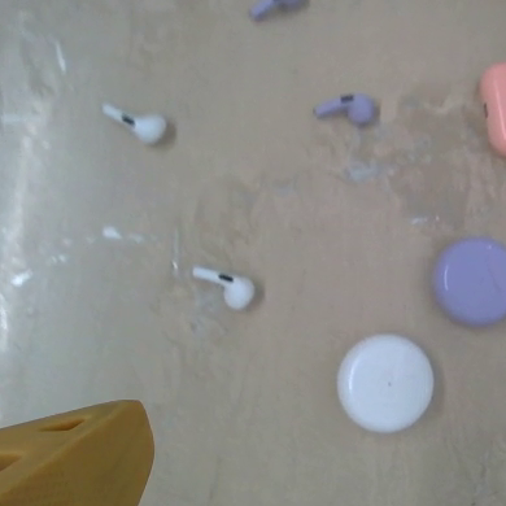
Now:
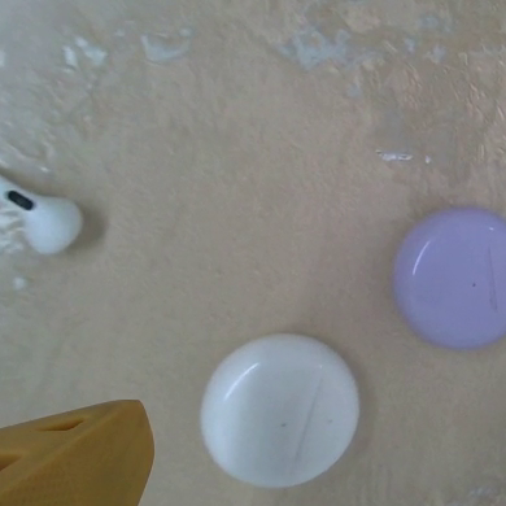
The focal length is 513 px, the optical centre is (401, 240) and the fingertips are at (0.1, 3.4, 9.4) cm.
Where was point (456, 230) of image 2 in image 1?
[463, 253]
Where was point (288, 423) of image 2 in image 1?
[391, 382]
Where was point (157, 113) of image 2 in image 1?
[283, 222]
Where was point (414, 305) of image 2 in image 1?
[450, 298]
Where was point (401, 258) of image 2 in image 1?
[435, 277]
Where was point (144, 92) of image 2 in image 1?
[275, 213]
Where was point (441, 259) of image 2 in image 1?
[459, 269]
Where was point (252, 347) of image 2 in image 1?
[358, 346]
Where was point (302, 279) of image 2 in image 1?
[380, 301]
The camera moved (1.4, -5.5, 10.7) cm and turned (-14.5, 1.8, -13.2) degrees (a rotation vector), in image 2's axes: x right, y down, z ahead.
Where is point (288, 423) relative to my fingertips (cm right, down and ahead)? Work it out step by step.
In image 1: (391, 382)
Lens distortion: small
With the camera's turn undone = (391, 382) rotated by (14.5, -1.8, 13.2) degrees = (359, 242)
Disparity in y = 242 - 423 = -181 px
Pixels from centre = 242 - 240 = 2 px
Depth = (focal length * move down - pixels from centre * move ahead) / disparity = (513 * (-5.5) - 2 * 10.7) / (-181) = (-2821.5 - 21.4) / (-181) = -2842.9 / (-181) = 15.7 cm
Right of the camera = (x - centre x) * depth / focal length = (288 - 401) * 15.7 / 513 = -3.5 cm
Down from the camera = (y - centre y) * depth / focal length = (423 - 240) * 15.7 / 513 = 5.6 cm
Offset = (right, down, depth) - fingertips = (-3.5, 5.6, 15.7) - (0.1, 3.4, 9.4) = (-3.6, 2.2, 6.3) cm
Between the fingers? no
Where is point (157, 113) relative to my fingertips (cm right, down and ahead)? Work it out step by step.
In image 1: (283, 222)
Lens distortion: small
With the camera's turn undone = (283, 222) rotated by (14.5, -1.8, 13.2) degrees = (283, 58)
Disparity in x = 283 - 157 = 126 px
Pixels from centre = 283 - 401 = -118 px
Depth = (focal length * move right - pixels from centre * move ahead) / disparity = (513 * 1.4 - (-118) * 10.7) / 126 = (718.2 - (-1262.6)) / 126 = 1980.8 / 126 = 15.7 cm
Right of the camera = (x - centre x) * depth / focal length = (157 - 401) * 15.7 / 513 = -7.5 cm
Down from the camera = (y - centre y) * depth / focal length = (113 - 240) * 15.7 / 513 = -3.9 cm
Offset = (right, down, depth) - fingertips = (-7.5, -3.9, 15.7) - (0.1, 3.4, 9.4) = (-7.6, -7.3, 6.3) cm
Between the fingers? no
